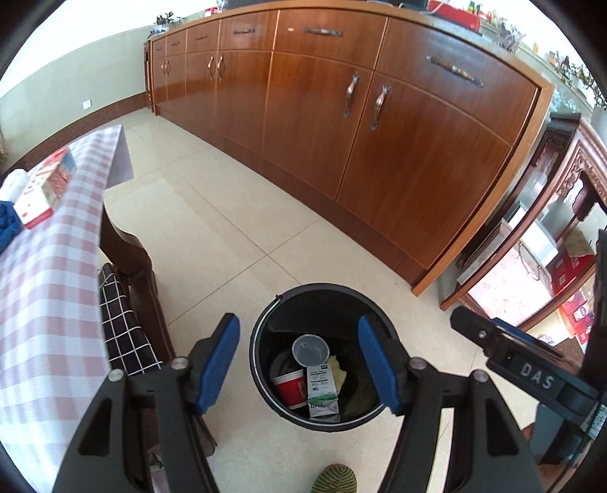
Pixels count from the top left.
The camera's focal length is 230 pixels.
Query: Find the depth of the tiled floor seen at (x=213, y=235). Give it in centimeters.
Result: The tiled floor seen at (x=213, y=235) lies at roughly 75.1 cm from the camera.
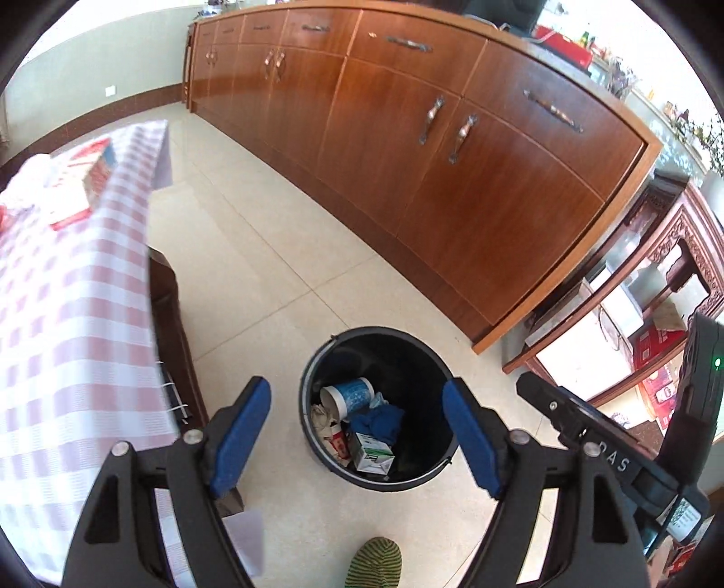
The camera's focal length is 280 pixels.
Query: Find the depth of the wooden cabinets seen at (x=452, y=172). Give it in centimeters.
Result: The wooden cabinets seen at (x=452, y=172) lies at roughly 57.3 cm from the camera.
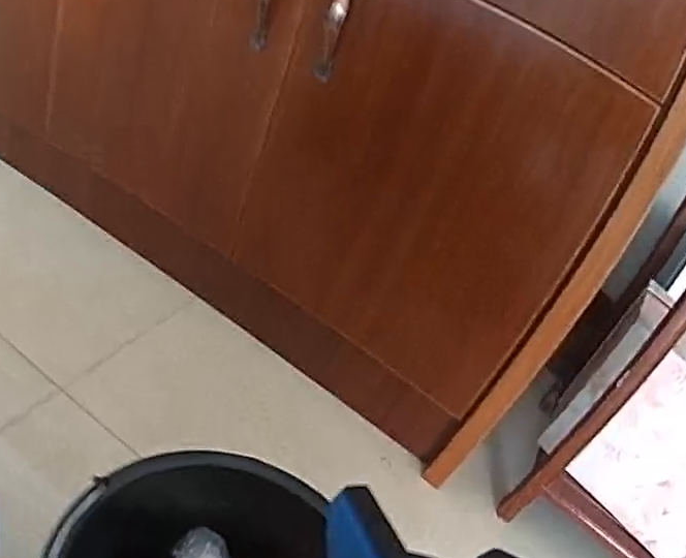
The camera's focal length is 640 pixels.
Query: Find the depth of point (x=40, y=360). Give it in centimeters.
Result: Point (x=40, y=360) lies at roughly 74.3 cm from the camera.
